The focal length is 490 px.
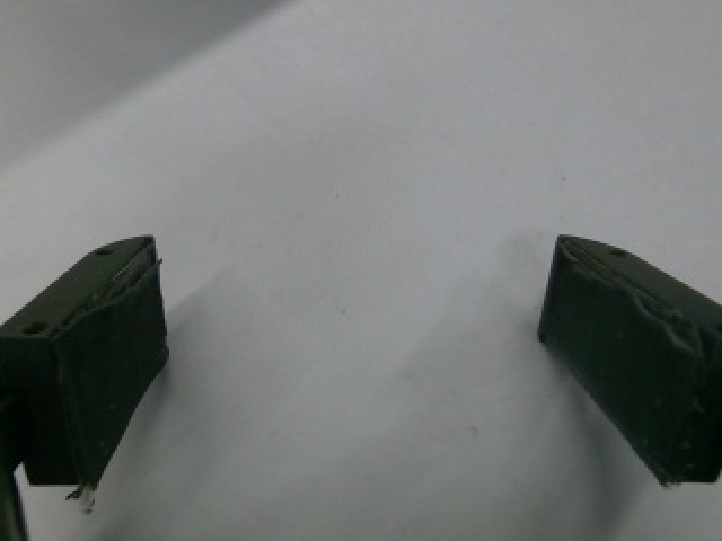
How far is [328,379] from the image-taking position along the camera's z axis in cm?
10.0

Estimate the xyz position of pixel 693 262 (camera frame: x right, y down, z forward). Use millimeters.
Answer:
(74, -2, 115)

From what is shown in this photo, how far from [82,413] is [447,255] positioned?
79 mm

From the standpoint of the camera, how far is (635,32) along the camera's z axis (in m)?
0.15

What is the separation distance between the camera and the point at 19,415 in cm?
6.1

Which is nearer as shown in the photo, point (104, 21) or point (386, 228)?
point (386, 228)

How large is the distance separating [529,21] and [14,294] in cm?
15.9

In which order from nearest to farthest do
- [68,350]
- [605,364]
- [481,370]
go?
[68,350], [605,364], [481,370]

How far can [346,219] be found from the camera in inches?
4.60

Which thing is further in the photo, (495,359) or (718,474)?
(495,359)

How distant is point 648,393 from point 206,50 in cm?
13.8

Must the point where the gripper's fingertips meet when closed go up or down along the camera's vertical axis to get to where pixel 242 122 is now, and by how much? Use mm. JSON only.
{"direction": "up", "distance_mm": 42}

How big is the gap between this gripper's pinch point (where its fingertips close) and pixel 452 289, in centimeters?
1.9

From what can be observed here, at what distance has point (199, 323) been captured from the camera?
0.10 metres

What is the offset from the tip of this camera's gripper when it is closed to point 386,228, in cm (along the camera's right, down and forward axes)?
(0.5, -1.2, 0.4)

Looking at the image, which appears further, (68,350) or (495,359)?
(495,359)

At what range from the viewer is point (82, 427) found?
0.210 ft

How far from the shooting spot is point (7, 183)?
4.68 inches

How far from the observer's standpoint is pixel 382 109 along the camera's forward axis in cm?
13.3

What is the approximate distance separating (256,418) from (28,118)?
0.11 m

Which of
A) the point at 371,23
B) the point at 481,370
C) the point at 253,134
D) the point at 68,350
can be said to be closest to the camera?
the point at 68,350

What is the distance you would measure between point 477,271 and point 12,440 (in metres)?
0.09

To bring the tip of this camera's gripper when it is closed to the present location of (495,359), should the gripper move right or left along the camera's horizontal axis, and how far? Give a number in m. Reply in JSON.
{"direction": "right", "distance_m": 0.026}

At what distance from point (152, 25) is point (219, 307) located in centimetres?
9.9

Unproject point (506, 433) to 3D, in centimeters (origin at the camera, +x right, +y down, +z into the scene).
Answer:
(2.8, 3.2, 9.7)

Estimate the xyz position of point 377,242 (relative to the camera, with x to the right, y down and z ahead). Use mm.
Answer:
(4, -7, 114)

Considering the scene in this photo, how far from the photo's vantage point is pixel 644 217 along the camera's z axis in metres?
0.12
